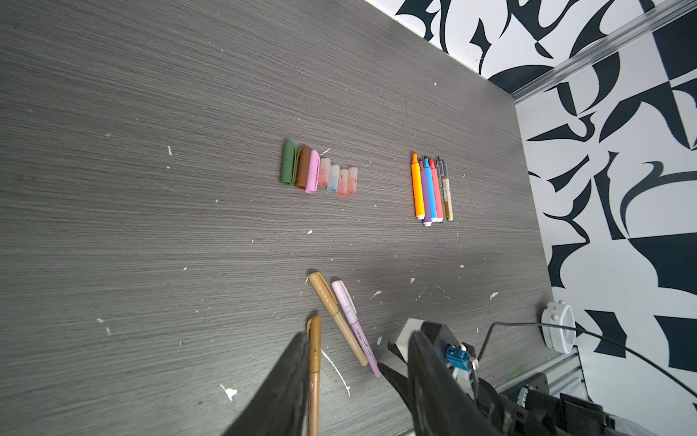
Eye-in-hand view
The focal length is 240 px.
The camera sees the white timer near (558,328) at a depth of 55.3 centimeters.
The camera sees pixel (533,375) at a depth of 53.0 centimeters.
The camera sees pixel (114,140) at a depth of 24.3 centimeters.
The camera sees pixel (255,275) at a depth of 28.5 centimeters.
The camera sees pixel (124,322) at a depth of 22.1 centimeters.
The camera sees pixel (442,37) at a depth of 63.0 centimeters.
